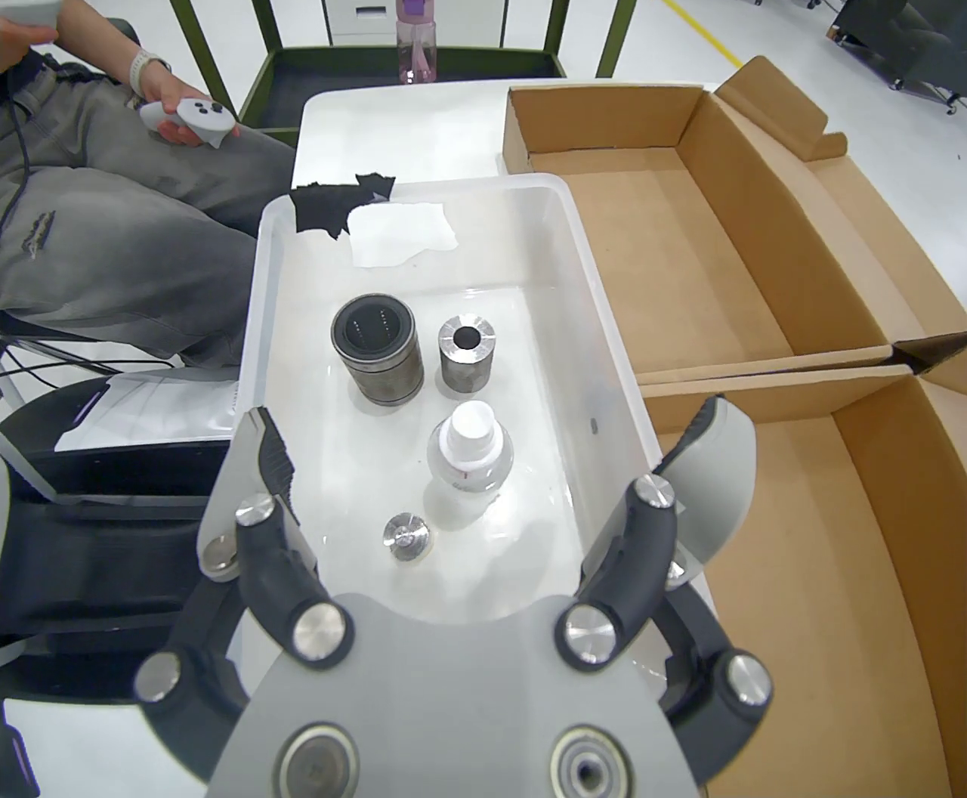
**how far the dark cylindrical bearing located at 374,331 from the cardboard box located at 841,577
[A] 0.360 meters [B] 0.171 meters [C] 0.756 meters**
A

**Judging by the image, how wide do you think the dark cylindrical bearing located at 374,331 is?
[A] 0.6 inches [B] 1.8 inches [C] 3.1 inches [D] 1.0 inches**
B

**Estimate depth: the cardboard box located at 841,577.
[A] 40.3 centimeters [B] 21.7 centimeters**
B

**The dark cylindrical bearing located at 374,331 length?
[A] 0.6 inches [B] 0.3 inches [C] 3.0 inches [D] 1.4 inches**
C

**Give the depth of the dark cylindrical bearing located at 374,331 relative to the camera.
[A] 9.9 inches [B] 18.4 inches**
A

